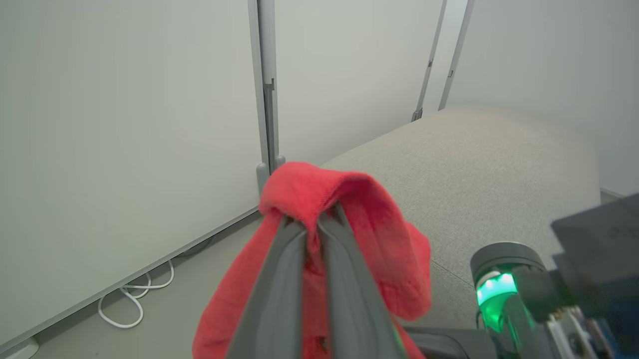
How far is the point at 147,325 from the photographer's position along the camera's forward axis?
0.589m

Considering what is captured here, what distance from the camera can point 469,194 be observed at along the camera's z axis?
1.547ft

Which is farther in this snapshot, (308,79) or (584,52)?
(584,52)

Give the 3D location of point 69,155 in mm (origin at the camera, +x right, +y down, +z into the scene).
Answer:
(-477, -33, 441)

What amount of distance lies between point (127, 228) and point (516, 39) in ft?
5.134

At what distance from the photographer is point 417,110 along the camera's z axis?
150.3cm

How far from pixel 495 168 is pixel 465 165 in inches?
2.75

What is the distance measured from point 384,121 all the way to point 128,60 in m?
1.091

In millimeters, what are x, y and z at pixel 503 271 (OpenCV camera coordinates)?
(105, 57, 137)

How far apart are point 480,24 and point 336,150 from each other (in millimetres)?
894

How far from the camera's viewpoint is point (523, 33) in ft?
3.259

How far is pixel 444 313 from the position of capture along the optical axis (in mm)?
357

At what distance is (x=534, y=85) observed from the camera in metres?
1.028

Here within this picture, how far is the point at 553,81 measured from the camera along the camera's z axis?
38.45 inches

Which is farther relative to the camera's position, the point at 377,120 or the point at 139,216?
the point at 377,120

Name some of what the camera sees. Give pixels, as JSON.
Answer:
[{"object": "red garment", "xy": [382, 227]}]

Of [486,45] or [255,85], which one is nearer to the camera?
[255,85]

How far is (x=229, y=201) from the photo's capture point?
30.47 inches
